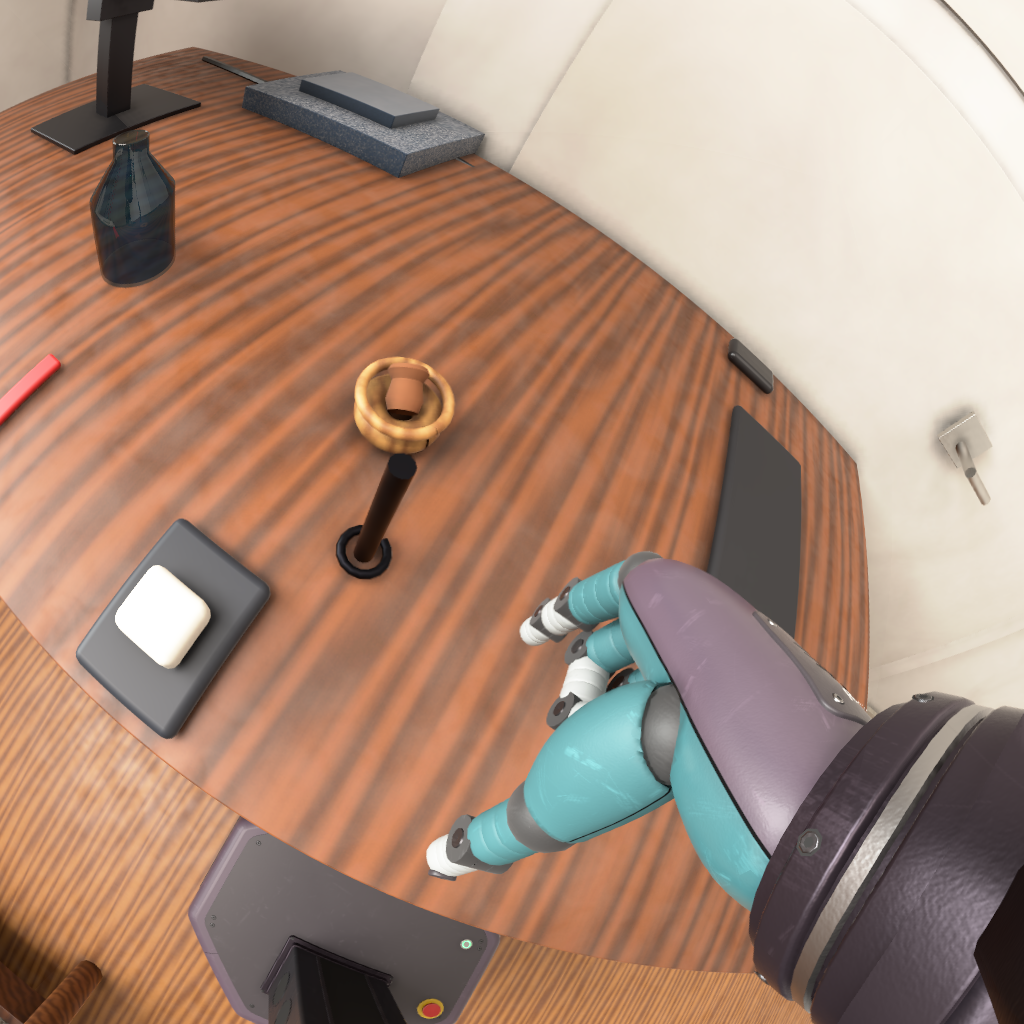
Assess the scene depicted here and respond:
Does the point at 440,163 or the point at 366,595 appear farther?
the point at 440,163

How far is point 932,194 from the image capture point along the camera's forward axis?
44.4 cm

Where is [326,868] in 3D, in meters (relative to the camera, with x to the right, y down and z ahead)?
(-0.296, 0.569, 0.588)

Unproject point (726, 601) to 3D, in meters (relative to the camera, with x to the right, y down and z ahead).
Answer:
(0.050, 0.021, 0.105)

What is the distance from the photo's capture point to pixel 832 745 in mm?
61

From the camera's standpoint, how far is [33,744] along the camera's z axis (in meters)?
0.575

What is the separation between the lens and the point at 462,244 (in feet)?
1.896

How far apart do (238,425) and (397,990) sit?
895 mm

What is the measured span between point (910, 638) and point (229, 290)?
1.845 metres

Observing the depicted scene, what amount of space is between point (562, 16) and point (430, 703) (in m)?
0.981

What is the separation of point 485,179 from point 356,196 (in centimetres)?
27.5

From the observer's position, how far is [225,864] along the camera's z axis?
0.521 metres

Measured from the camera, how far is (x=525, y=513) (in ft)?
1.413

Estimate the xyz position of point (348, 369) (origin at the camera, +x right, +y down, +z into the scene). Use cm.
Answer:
(-15.0, -13.1, 41.6)

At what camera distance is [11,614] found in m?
0.652

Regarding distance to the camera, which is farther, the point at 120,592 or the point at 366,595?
the point at 366,595

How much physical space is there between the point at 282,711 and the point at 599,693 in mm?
226

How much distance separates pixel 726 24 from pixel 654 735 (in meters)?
0.895

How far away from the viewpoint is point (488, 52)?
58.5 centimetres

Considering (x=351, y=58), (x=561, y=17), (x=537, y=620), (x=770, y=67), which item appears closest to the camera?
(x=537, y=620)

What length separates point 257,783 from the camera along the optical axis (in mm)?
248

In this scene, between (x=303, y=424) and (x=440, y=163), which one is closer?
(x=303, y=424)

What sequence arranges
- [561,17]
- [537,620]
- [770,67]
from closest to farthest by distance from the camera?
[537,620] → [770,67] → [561,17]
